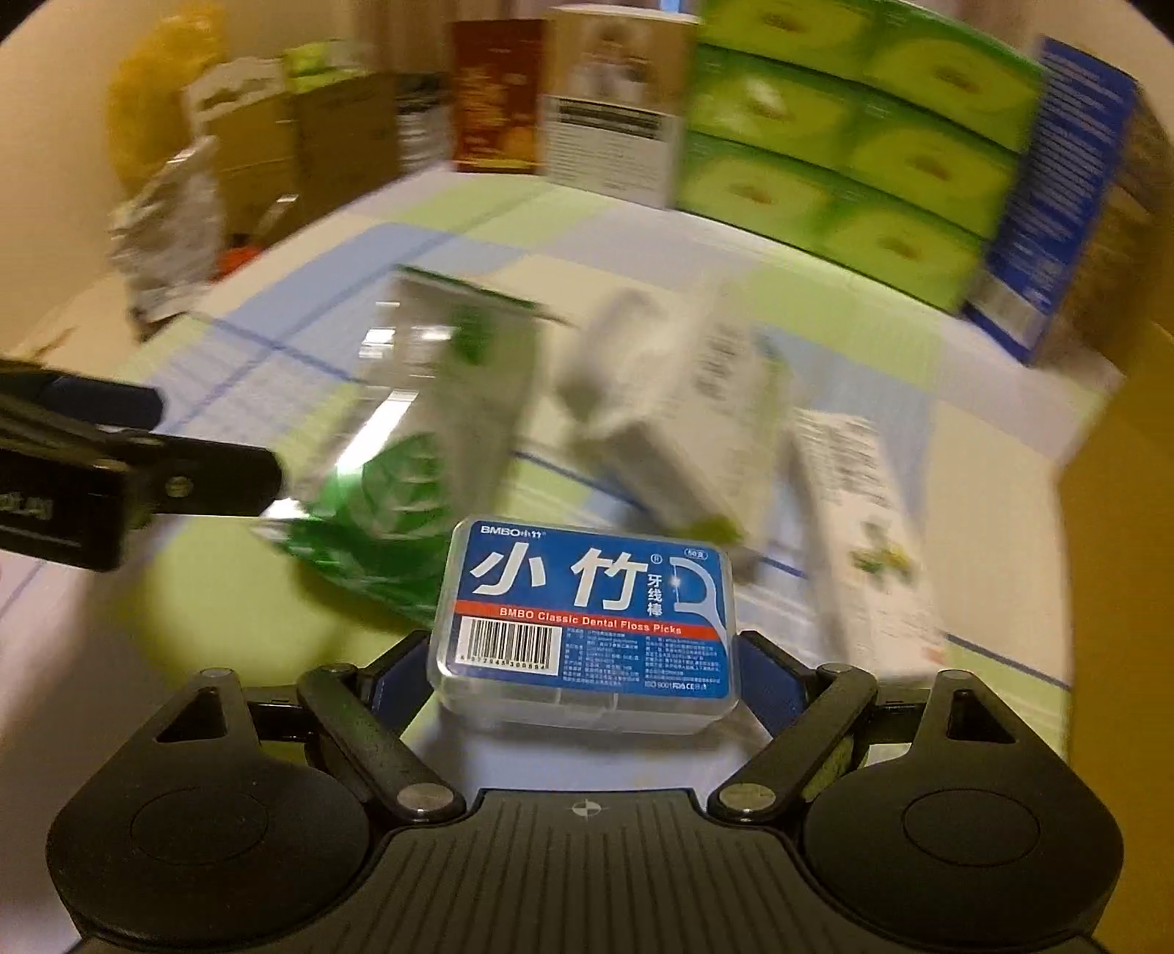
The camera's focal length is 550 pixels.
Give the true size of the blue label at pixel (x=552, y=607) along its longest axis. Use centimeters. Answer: roughly 6.7 cm
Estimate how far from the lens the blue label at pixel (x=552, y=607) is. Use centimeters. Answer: roughly 13.0 cm
